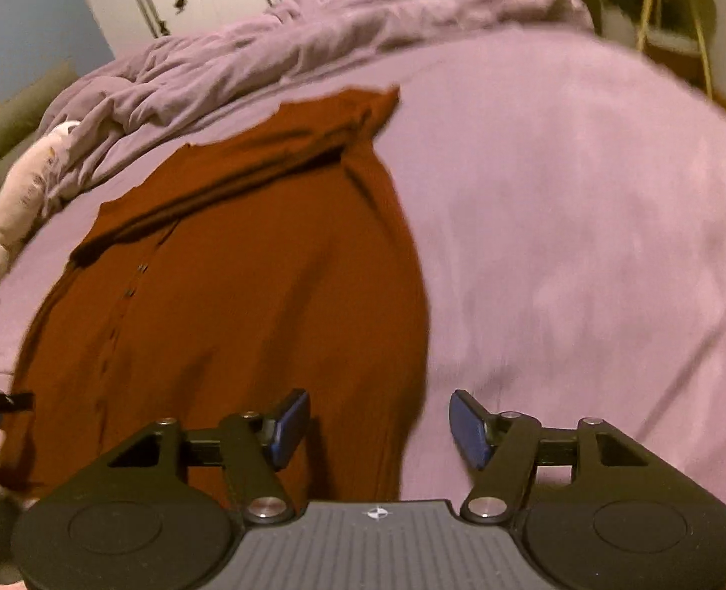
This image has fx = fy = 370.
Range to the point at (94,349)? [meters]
It's about 0.242 m away.
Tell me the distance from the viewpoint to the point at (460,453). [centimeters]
Maybe 14.1 cm.
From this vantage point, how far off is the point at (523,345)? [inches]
Close to 5.9 in.
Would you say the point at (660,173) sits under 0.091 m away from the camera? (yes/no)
no
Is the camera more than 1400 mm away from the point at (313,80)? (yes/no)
no
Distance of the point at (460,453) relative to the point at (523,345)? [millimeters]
That's roughly 53 mm.
